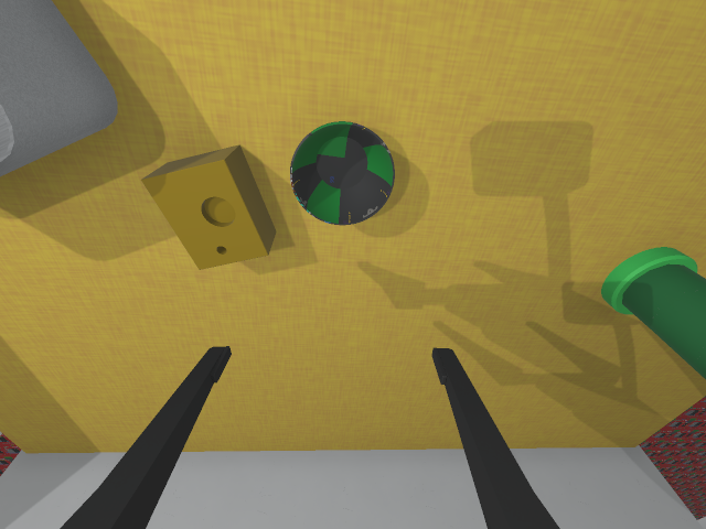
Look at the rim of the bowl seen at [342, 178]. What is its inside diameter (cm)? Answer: 7.8 centimetres
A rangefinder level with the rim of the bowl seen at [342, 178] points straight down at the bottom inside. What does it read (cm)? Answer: 3.7 centimetres
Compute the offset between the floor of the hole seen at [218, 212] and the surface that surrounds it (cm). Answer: 0.7 centimetres
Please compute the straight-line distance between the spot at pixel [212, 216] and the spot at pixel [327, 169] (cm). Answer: 10.5 centimetres
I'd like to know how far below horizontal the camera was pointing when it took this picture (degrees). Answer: 55 degrees
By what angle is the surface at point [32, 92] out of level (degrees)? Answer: 90 degrees
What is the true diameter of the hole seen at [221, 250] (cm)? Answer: 0.9 centimetres
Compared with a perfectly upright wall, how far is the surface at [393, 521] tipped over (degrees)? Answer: 0 degrees
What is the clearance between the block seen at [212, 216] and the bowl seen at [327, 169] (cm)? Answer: 4.0 centimetres
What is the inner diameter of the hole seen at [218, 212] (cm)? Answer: 2.6 centimetres
